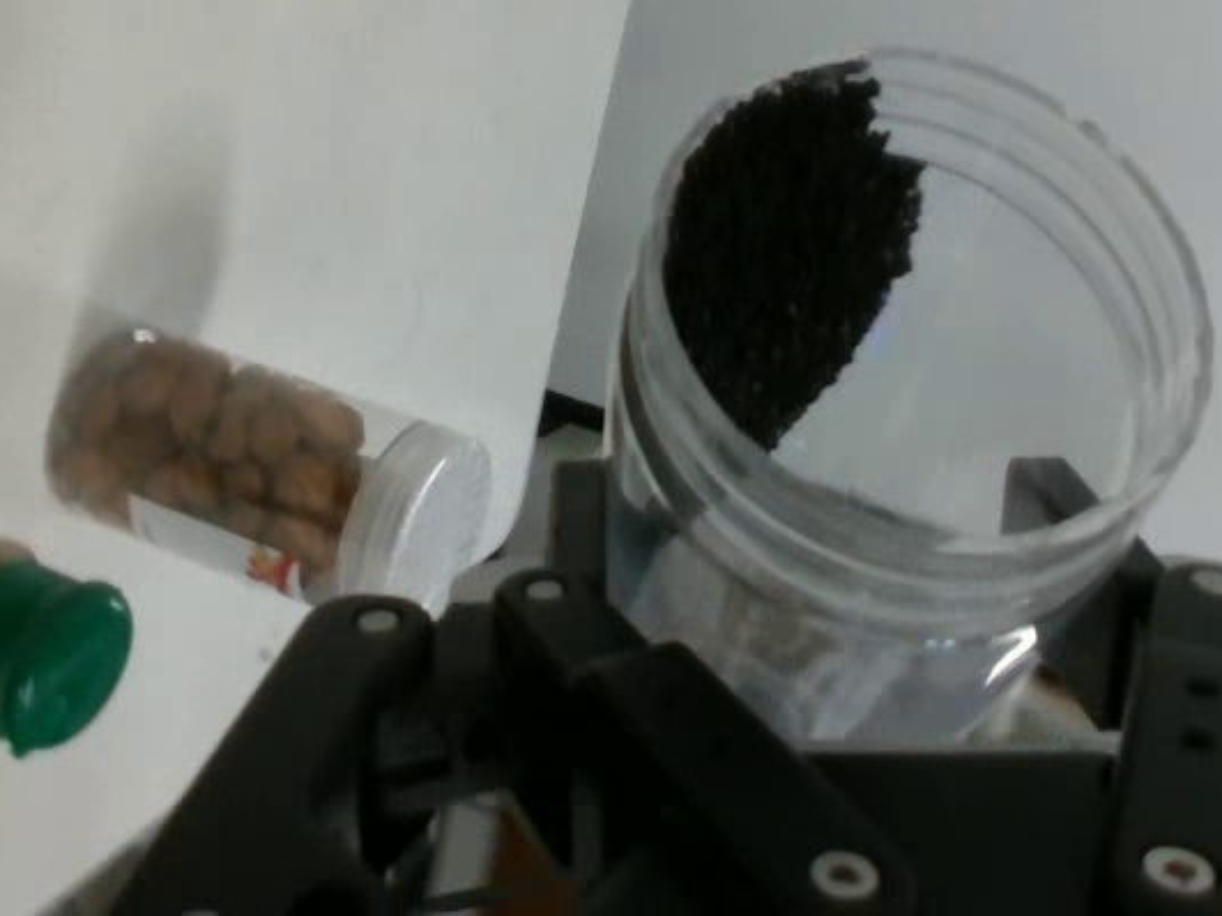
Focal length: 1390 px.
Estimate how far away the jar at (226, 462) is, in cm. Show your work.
Physical span ≈ 13.3 cm
Opposite edges: (56, 404), (474, 548)
Span in the image = sqrt((474 - 56)^2 + (548 - 404)^2) = 442 px
Depth = focal length * physical span / span in the image = 1390 * 13.3 / 442 = 41.8 cm
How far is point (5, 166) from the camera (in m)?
0.37
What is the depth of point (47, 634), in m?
0.28
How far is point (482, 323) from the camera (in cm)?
70.8
